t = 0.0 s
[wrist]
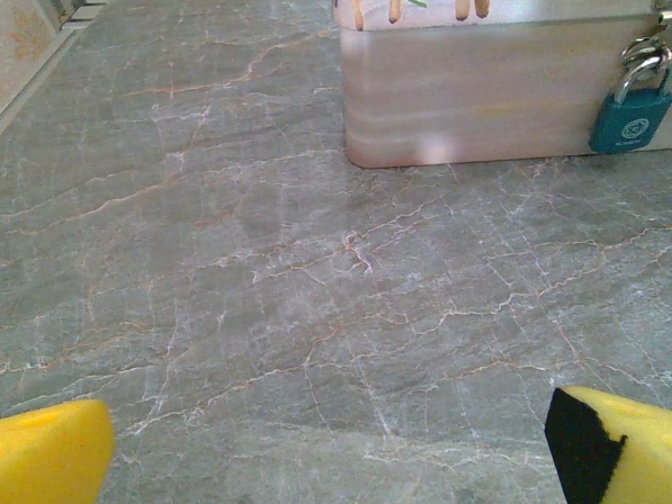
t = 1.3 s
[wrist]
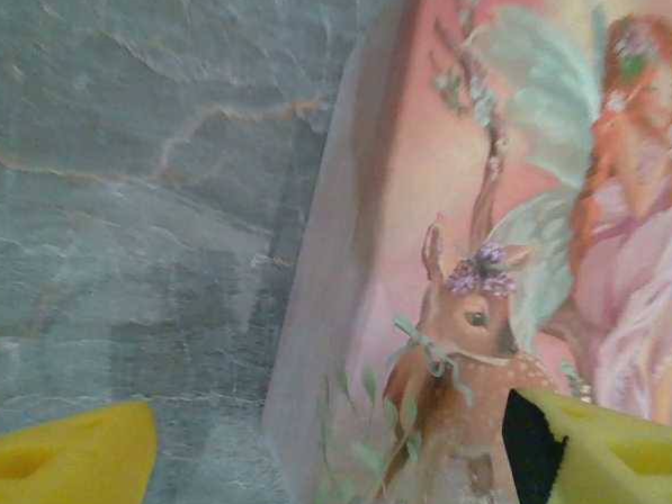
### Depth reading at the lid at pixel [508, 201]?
10.9 centimeters

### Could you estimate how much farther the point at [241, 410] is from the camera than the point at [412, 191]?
6.8 centimeters

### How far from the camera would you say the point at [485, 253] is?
10.6 centimeters

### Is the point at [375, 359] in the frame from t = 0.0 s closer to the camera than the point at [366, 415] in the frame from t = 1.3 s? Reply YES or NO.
NO

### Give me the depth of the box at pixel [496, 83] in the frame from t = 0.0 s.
18.5 centimeters

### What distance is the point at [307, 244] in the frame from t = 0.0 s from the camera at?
19.8 centimeters

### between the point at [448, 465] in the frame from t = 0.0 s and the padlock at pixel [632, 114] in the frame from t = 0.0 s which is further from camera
The padlock at pixel [632, 114] in the frame from t = 0.0 s

